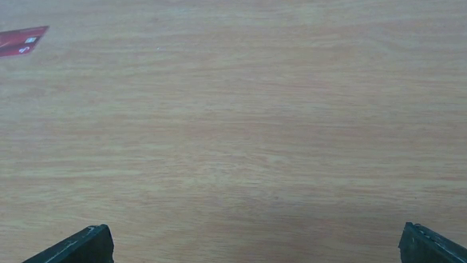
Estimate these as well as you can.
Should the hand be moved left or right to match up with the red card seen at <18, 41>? left
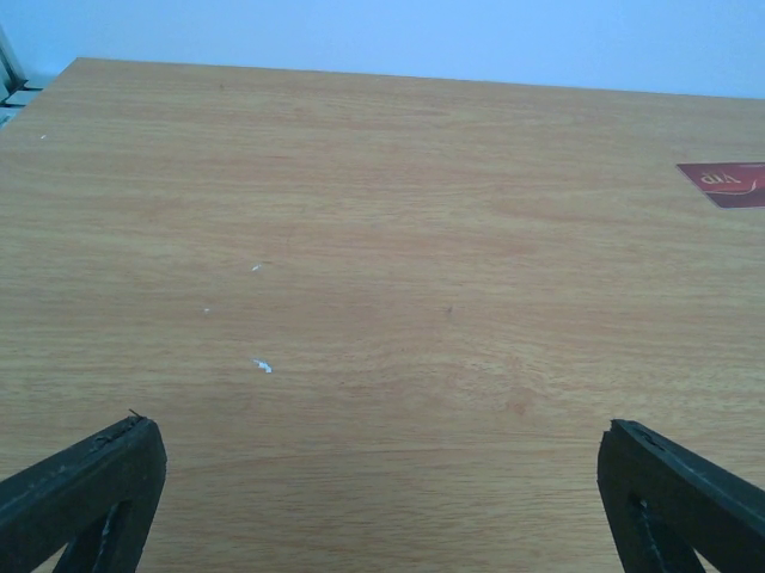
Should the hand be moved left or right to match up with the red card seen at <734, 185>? right
